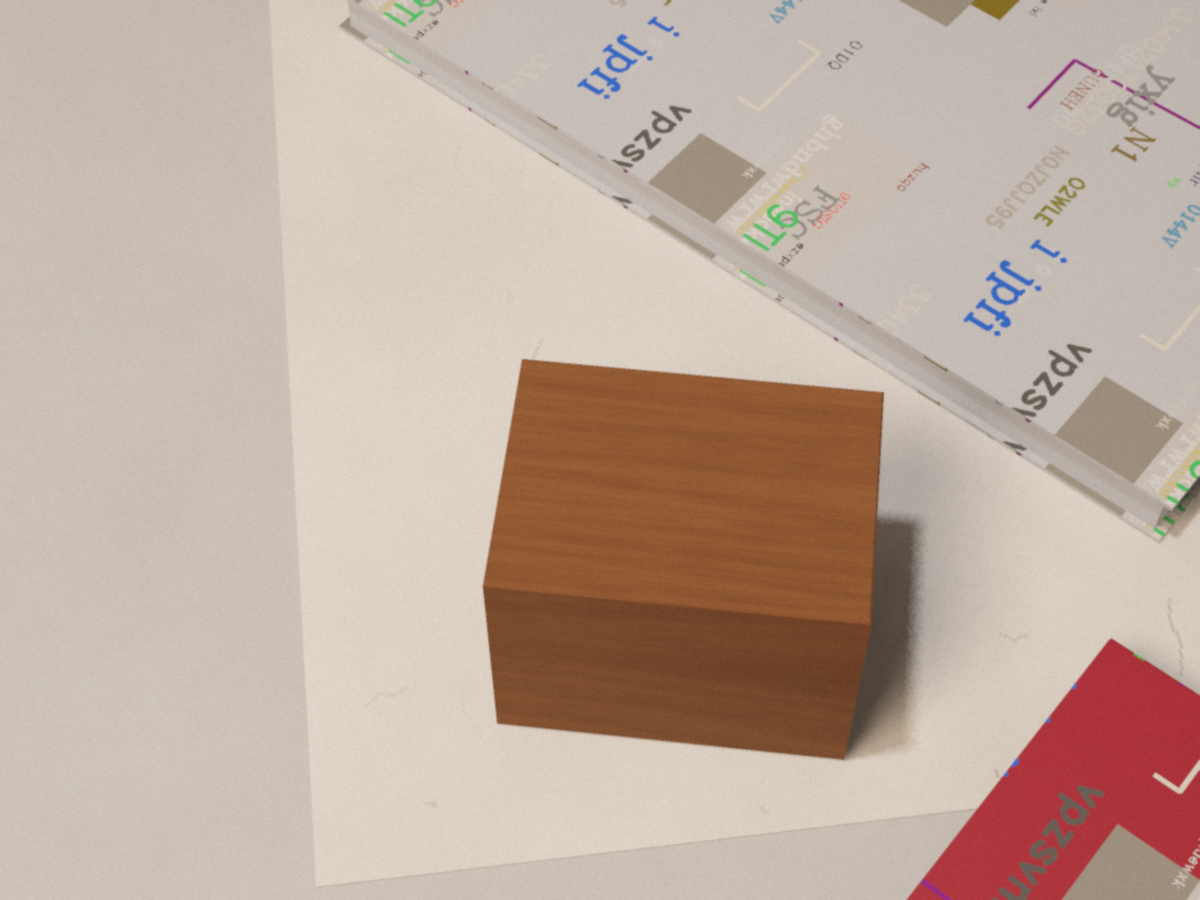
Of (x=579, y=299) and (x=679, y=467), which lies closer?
(x=679, y=467)

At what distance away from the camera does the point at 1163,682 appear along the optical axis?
339 mm

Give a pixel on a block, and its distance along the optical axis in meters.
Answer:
(684, 557), 0.315 meters

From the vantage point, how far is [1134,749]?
1.091 ft

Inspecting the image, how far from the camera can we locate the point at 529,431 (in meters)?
0.328

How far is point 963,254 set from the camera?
0.390 metres

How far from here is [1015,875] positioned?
0.321 meters

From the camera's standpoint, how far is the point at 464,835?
34.0cm

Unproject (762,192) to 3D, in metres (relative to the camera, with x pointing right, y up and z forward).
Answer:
(0.030, 0.048, 0.399)

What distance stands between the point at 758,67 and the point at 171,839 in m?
0.185

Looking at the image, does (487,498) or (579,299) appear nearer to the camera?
(487,498)

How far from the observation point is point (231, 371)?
39.1 centimetres

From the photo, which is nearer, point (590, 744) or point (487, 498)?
point (590, 744)

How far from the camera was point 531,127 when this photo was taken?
41.8 centimetres

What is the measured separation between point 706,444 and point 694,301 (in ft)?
0.254

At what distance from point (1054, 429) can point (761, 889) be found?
9.6cm

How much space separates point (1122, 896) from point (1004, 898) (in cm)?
1.8

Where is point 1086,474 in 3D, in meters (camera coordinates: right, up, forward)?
(0.085, -0.004, 0.372)
